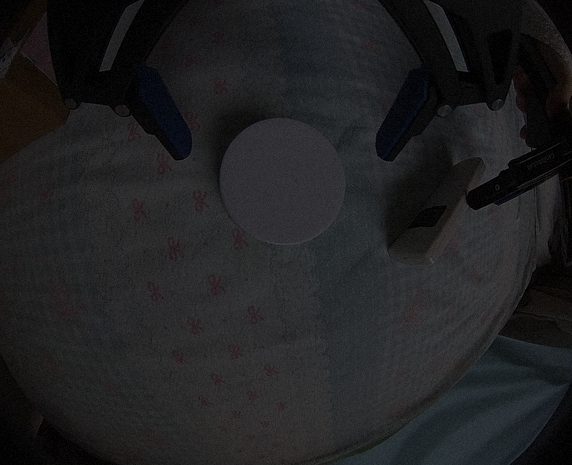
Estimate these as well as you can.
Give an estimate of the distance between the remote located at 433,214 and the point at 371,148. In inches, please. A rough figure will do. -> The remote located at 433,214 and the point at 371,148 are 3 inches apart.
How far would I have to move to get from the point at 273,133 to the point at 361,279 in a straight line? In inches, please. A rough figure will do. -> A straight line from the point at 273,133 to the point at 361,279 would be 5 inches long.
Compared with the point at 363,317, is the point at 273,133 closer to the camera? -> Yes.
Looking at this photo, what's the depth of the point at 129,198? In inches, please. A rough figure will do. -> Looking through the camera, the point at 129,198 is about 5 inches away.
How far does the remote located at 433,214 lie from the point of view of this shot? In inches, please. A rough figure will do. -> The remote located at 433,214 is at a depth of 7 inches.
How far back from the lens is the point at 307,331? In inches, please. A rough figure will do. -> The distance between the camera and the point at 307,331 comes out to 7 inches.
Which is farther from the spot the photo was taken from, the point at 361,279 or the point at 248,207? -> Between the point at 361,279 and the point at 248,207, the more distant from the lens is the point at 361,279.
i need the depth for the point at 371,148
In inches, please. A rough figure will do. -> As far as I can tell, the point at 371,148 is 7 inches from the camera.
